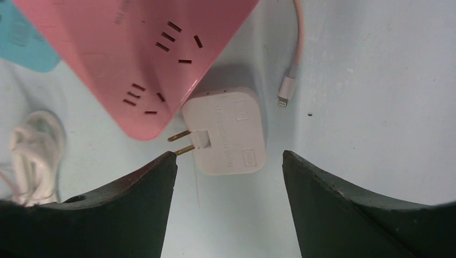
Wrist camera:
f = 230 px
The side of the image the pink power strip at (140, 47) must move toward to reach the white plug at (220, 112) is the right.
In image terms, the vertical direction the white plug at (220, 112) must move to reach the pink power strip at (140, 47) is up.
